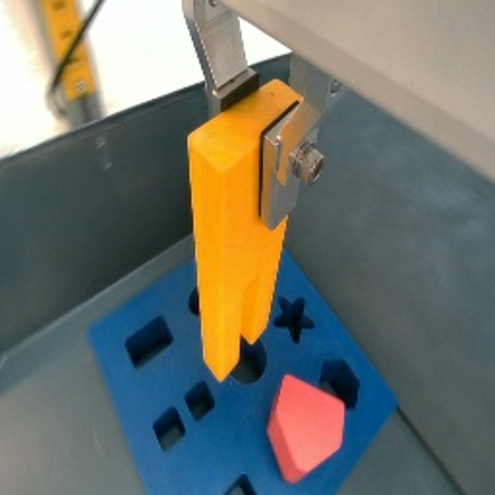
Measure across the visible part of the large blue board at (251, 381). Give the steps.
Physical size: about 22.7 cm
Edge pixels: (136, 462), (337, 322)
Size in pixels = sqrt((337 - 136)^2 + (462 - 322)^2) = 245 px
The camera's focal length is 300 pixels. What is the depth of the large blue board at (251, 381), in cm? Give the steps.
Distance = focal length * physical size / size in pixels = 300 * 22.7 / 245 = 27.8 cm
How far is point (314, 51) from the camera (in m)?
0.077
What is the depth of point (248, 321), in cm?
23.2
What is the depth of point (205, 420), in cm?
27.5
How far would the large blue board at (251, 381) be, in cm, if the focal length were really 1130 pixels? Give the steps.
Distance = focal length * physical size / size in pixels = 1130 * 22.7 / 245 = 104.7 cm
